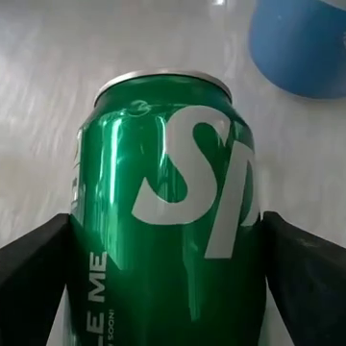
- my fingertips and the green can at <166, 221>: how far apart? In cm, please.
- 2.9 cm
